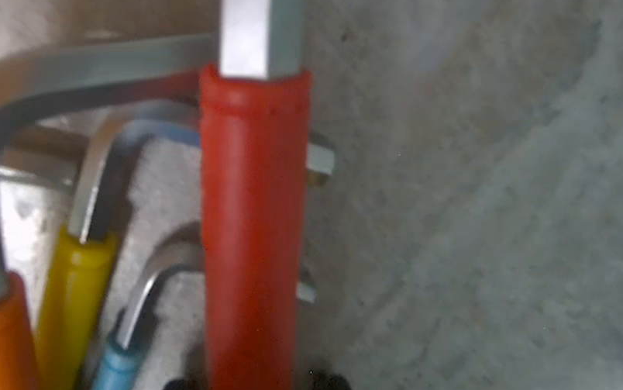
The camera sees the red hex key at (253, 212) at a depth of 6 cm.
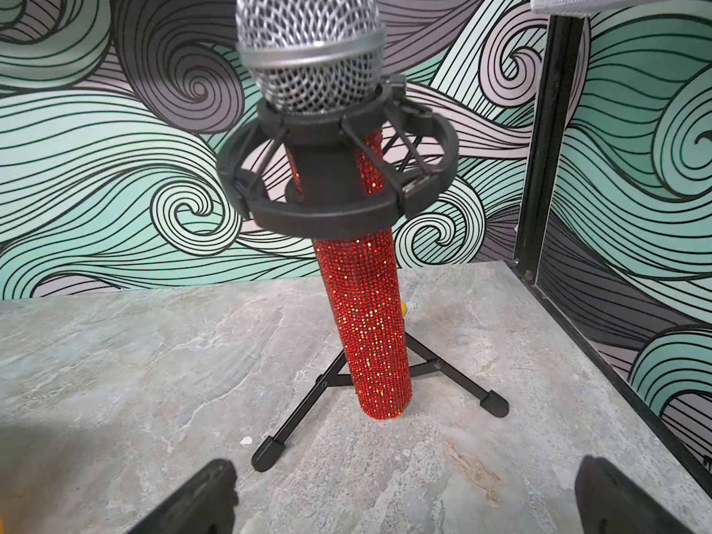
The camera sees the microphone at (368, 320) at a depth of 22 cm.
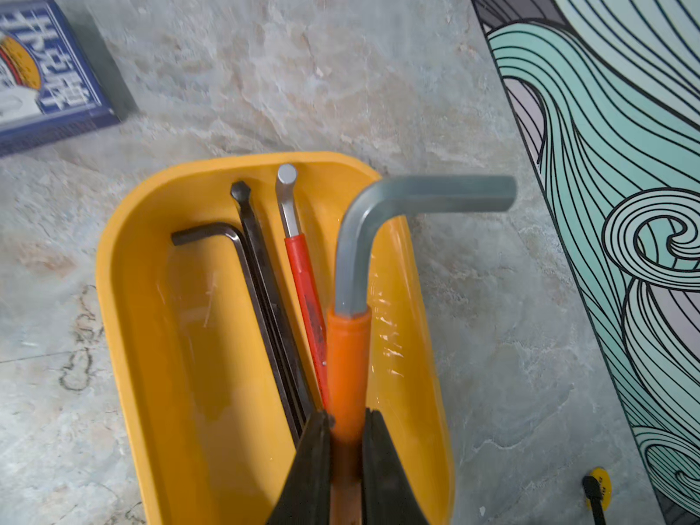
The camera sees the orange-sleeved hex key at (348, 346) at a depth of 7 cm.
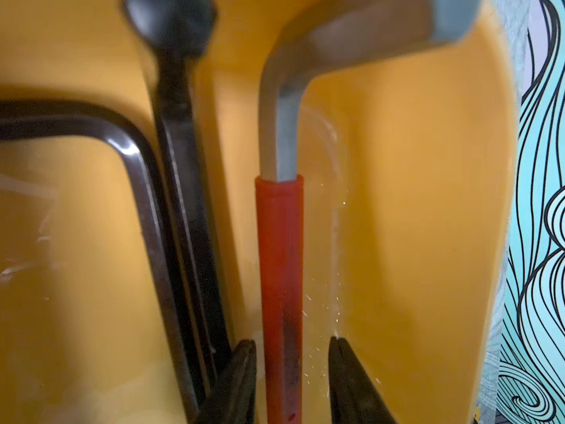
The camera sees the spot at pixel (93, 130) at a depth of 7 cm.
